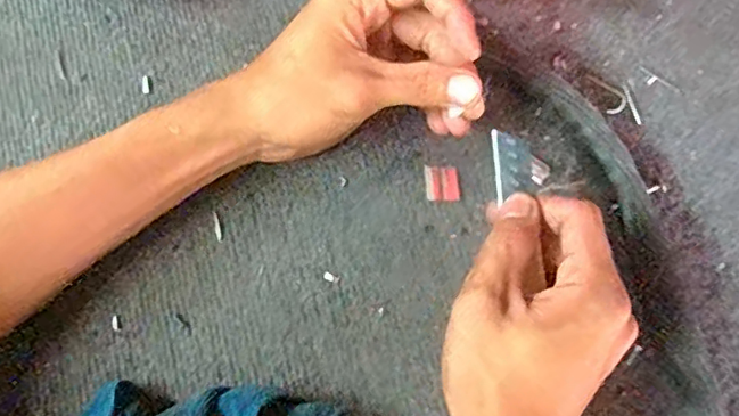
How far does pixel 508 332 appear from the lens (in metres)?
0.267

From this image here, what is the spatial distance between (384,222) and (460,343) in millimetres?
104

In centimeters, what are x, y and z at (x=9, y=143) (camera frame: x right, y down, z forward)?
(-21.1, -3.8, 37.2)

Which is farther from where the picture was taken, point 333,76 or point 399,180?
point 399,180

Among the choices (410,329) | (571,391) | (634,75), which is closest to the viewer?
(571,391)

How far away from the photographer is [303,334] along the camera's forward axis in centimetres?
34.3

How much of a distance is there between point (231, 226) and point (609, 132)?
0.215m

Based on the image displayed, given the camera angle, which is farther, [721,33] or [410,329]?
[721,33]

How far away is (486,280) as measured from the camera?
27.8 cm

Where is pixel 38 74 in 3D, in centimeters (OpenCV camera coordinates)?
(-20.0, -8.0, 38.4)

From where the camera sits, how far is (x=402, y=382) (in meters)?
0.335

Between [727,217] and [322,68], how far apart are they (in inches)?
9.36

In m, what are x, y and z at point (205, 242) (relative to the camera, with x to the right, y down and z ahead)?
(-0.092, 0.019, 0.356)

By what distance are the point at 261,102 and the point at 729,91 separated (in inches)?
10.71

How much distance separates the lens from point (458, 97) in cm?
31.3

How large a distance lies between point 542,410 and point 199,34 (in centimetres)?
28.8

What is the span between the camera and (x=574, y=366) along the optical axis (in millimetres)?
266

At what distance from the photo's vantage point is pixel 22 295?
0.315 metres

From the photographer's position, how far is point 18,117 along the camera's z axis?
377mm

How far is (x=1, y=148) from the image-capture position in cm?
37.1

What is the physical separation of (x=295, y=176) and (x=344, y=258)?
0.055 meters

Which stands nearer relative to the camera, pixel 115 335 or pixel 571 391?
pixel 571 391

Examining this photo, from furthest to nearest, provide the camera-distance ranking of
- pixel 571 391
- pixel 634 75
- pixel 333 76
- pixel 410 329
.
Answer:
1. pixel 634 75
2. pixel 410 329
3. pixel 333 76
4. pixel 571 391
